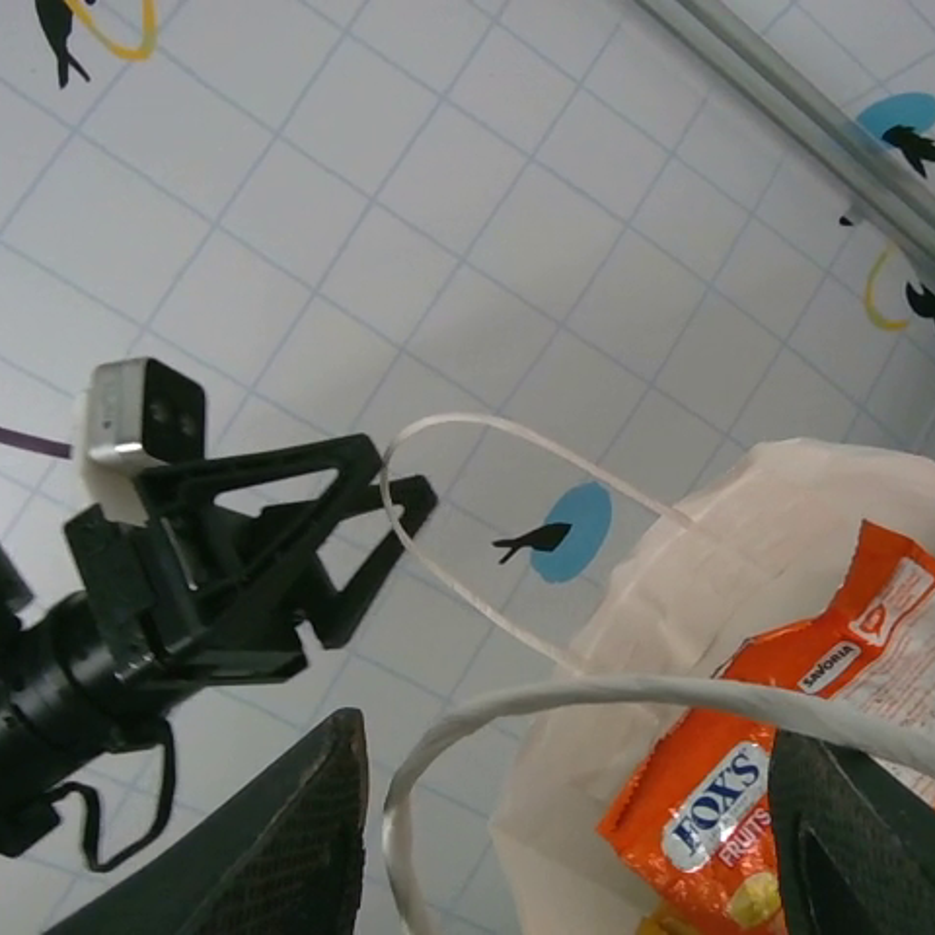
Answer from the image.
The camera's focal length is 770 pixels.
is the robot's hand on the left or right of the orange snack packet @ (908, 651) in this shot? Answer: left
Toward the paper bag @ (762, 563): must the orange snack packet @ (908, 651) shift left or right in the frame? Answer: left
